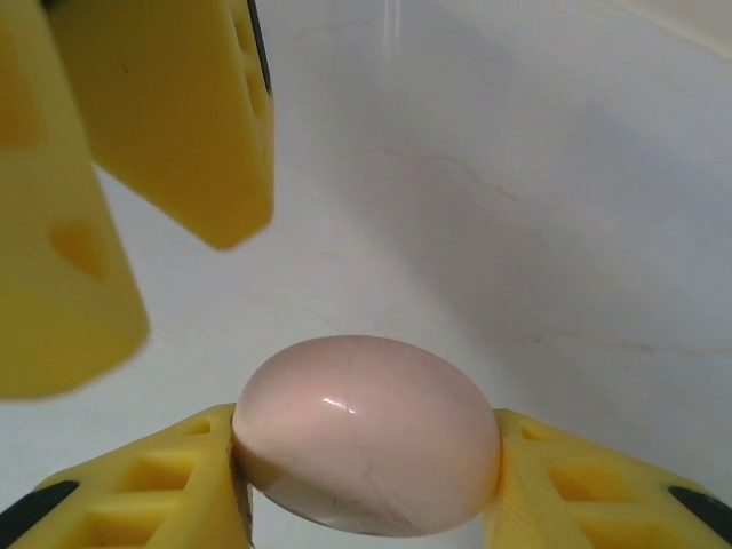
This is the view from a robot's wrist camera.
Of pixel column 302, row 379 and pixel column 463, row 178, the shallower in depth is pixel column 302, row 379.
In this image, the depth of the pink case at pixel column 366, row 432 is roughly 7 cm.
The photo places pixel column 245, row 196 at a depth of 9 cm.
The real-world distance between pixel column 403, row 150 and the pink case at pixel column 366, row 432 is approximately 31 cm.
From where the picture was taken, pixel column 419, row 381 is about 7 cm away.
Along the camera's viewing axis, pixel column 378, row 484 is 7 cm out.
